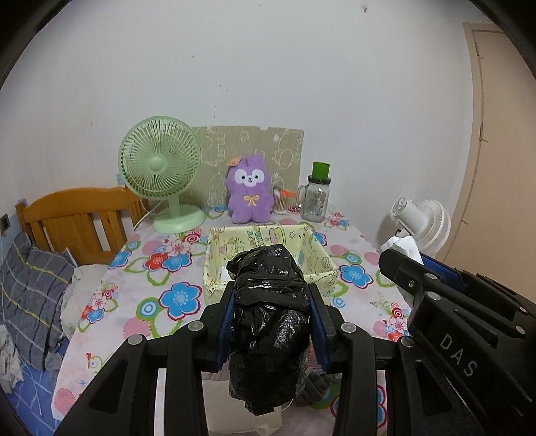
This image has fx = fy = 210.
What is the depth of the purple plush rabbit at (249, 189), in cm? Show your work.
Real size ≈ 12.6 cm
Opposite edges: (229, 191), (270, 187)
Size in the image = √((270 - 229)² + (191 - 187)²) = 41 px
Distance = focal length × real size / size in the image = 210 × 12.6 / 41 = 64.5 cm
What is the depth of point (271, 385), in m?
0.083
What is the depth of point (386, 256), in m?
0.123
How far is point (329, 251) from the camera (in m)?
0.514
